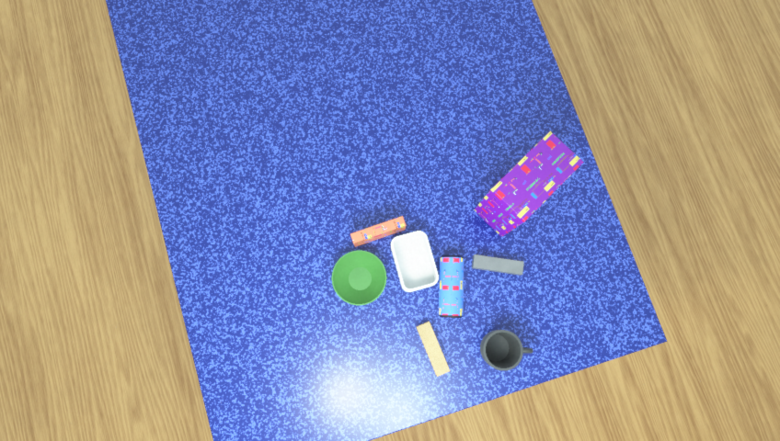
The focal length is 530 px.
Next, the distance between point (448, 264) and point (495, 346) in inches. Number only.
8.3

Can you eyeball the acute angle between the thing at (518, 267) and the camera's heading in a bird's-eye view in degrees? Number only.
82

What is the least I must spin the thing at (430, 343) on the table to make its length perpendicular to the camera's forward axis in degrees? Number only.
67

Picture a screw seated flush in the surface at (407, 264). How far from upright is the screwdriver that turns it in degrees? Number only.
0

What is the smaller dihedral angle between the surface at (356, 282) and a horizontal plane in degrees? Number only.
1

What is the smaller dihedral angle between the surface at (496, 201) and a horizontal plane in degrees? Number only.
90

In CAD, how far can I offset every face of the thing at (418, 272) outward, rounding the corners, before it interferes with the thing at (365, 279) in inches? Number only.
1.0

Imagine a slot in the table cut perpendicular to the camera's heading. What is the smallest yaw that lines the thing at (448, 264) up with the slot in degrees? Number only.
88

